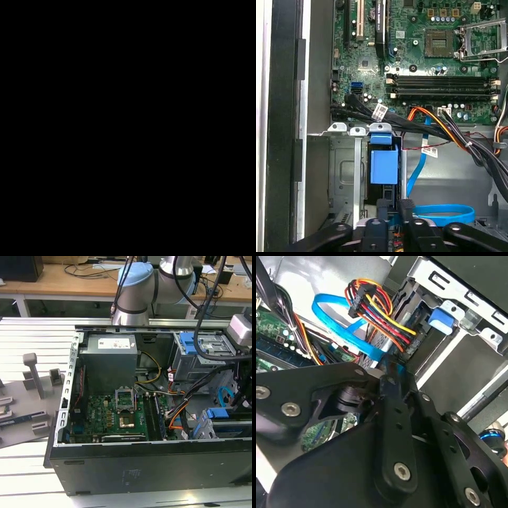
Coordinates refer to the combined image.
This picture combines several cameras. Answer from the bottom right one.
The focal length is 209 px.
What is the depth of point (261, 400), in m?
0.067
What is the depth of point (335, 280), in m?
0.268
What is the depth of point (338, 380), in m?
0.096
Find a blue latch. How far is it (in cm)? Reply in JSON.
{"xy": [441, 319], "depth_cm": 13.8}
